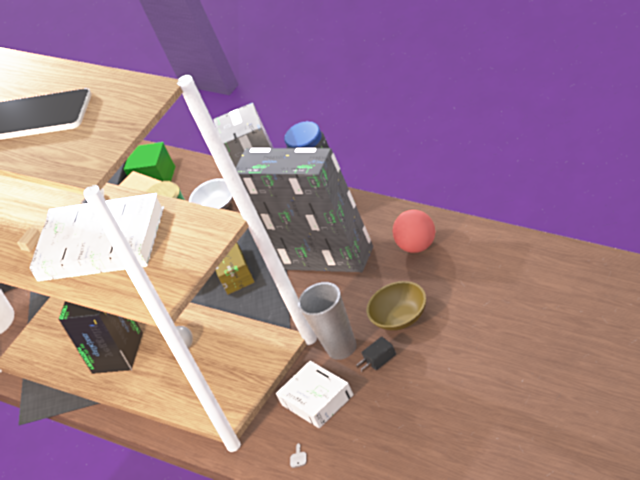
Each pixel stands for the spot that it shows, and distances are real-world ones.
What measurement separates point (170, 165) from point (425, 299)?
0.661m

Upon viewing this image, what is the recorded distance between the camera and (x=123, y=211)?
2723 millimetres

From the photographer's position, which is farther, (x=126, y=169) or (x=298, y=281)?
(x=126, y=169)

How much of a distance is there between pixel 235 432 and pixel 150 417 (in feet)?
0.533

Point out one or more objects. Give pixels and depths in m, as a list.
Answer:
- block (151,162): 3.195 m
- box (234,271): 2.953 m

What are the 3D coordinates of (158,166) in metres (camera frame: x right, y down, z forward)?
(-0.279, -0.127, 3.196)

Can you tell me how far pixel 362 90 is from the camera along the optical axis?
175.80 inches

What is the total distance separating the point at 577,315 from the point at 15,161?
2.764 ft

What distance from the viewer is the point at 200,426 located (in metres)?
2.772

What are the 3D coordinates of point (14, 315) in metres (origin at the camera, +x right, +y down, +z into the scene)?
(-0.515, 0.127, 3.119)

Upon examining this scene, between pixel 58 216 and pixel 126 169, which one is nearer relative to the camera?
pixel 58 216

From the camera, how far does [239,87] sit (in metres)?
4.636

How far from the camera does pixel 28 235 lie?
2775mm

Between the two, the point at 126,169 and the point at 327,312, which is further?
the point at 126,169

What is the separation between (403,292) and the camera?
2833 millimetres

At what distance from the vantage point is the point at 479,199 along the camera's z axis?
4.056 m

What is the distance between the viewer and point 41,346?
118.84 inches

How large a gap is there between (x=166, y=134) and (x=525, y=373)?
6.902ft
